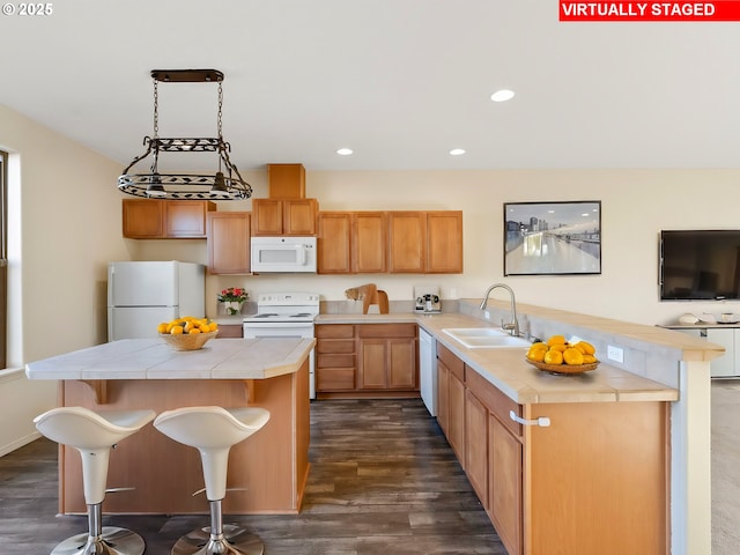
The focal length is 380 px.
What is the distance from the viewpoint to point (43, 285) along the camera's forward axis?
3.31 metres

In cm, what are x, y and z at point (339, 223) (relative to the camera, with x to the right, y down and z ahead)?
(-36, -63, 442)

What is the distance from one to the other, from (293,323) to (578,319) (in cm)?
276

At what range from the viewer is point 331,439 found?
310 cm

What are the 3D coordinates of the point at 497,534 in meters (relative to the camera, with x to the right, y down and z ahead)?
(0.66, 1.33, 1.95)

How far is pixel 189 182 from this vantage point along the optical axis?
2281 millimetres

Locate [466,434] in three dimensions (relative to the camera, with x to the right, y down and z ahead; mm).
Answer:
(599, 972, 2344)

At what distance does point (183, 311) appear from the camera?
4086 mm

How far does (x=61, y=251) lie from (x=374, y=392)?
11.0ft

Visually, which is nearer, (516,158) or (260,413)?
(260,413)

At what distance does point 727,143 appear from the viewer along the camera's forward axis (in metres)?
3.84

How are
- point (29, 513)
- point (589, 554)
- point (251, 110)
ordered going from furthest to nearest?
point (251, 110) > point (29, 513) > point (589, 554)

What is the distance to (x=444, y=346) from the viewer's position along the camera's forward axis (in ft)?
9.62

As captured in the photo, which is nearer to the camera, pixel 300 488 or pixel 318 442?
pixel 300 488

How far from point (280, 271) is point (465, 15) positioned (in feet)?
10.3

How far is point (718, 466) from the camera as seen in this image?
104 inches

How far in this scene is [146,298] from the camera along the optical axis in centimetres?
394

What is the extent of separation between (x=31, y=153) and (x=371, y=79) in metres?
2.98

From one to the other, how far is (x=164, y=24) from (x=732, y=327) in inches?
239

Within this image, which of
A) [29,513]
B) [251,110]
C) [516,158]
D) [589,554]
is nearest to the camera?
[589,554]

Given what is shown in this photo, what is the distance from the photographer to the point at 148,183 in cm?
225

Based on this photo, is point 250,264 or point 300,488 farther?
point 250,264

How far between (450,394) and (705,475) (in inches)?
58.4
